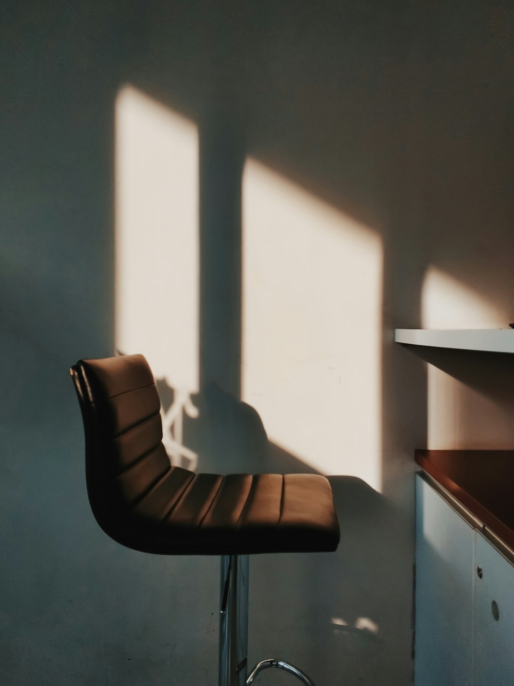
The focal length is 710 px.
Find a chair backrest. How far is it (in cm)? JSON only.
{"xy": [121, 438], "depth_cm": 120.3}
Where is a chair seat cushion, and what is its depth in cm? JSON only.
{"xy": [228, 514], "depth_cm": 119.2}
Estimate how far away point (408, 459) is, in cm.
157.2
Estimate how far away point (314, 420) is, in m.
1.567
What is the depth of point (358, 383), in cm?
157.0
